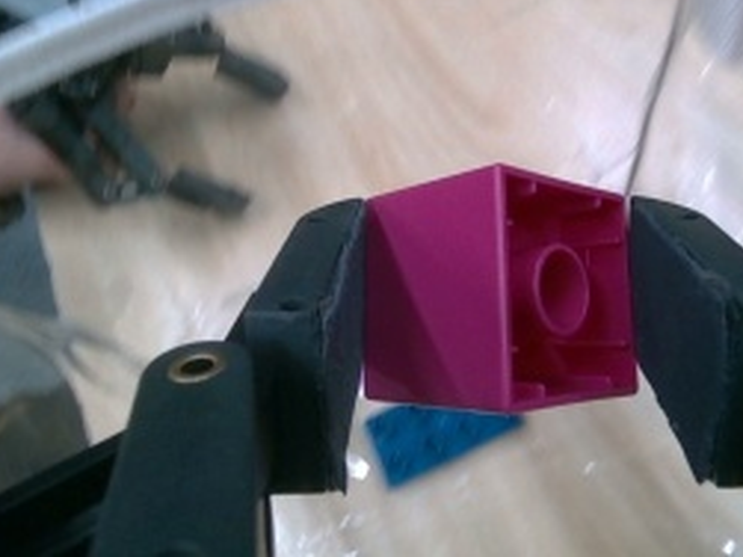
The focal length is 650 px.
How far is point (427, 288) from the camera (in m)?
0.094
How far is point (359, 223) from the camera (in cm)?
9.8
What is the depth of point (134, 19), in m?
0.135
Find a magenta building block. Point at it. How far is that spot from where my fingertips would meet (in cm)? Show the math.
Where the fingertips would meet: at (493, 239), depth ≈ 11.2 cm
Magenta building block: at (498, 297), depth ≈ 8.6 cm
Forward = object depth - fingertip depth = 8.6 - 11.2 = -2.6 cm
Right of the fingertips ≈ -0.1 cm
Down from the fingertips ≈ 0.6 cm
Distance = √(forward² + right² + down²) = √((-2.6)² + (-0.1)² + 0.6²) = 2.7 cm
